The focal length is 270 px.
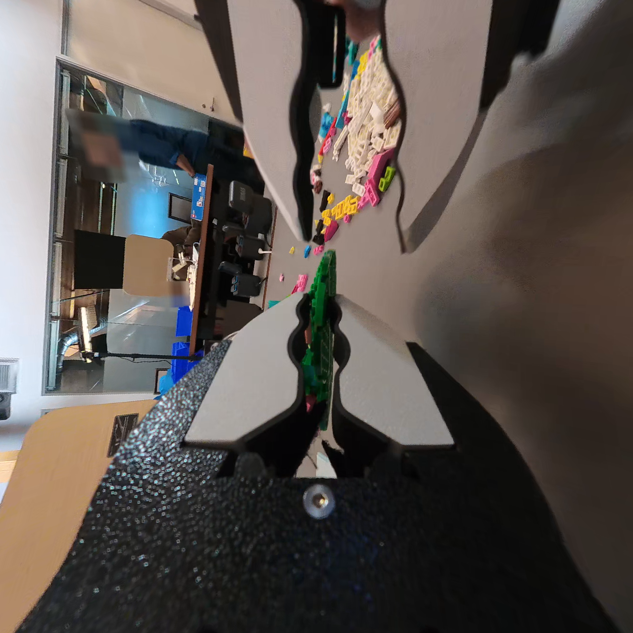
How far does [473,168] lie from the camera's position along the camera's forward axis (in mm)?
142

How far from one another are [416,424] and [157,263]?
179.4 cm

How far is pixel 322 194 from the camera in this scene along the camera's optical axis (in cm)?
32.9

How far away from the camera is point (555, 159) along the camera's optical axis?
0.108m

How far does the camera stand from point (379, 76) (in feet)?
0.714

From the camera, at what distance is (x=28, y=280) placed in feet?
9.778

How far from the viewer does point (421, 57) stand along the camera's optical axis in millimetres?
76

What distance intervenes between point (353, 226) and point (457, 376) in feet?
0.550

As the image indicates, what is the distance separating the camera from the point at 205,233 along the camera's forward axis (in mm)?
1627

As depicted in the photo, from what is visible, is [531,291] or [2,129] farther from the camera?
[2,129]

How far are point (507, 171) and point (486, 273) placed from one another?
4.8 centimetres

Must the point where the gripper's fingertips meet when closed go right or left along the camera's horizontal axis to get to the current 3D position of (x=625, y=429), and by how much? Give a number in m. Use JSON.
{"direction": "right", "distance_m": 0.097}

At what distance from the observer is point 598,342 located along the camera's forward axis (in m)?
0.092

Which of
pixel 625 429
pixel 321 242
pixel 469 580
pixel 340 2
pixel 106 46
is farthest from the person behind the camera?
pixel 106 46

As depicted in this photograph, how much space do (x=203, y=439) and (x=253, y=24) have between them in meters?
0.125

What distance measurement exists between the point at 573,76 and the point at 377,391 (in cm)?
14.7

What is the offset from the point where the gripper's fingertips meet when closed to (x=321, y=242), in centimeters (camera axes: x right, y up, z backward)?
(0.6, 7.7, -16.6)

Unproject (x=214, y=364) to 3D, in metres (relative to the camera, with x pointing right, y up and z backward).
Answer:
(-0.033, -0.015, -0.085)

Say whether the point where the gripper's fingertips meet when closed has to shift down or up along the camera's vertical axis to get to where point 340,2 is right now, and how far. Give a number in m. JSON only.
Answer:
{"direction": "up", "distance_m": 0.117}

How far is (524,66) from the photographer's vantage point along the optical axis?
12.3 centimetres

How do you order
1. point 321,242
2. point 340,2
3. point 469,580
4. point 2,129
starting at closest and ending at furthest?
1. point 469,580
2. point 340,2
3. point 321,242
4. point 2,129

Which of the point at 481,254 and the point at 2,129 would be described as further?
the point at 2,129

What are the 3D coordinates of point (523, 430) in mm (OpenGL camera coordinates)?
(85, -47, -109)

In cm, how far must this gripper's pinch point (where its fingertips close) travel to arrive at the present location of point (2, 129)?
452.9

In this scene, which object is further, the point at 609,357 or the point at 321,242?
the point at 321,242

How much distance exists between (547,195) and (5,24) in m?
4.916

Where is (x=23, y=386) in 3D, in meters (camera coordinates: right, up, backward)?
(-3.413, -0.819, -3.091)
